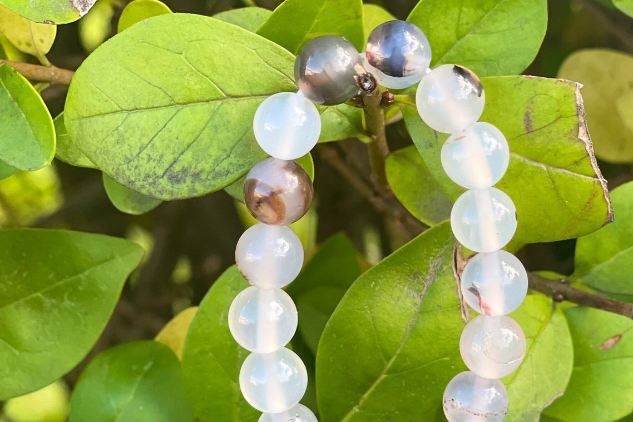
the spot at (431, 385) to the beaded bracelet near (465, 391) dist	0.8 centimeters
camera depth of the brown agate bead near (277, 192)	14.9 centimeters
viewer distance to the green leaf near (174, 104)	14.9 centimeters
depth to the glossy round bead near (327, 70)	14.4 centimeters
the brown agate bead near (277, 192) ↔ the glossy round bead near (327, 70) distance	1.5 centimeters
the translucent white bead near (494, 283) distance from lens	15.3 centimeters
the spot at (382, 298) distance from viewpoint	16.0 centimeters
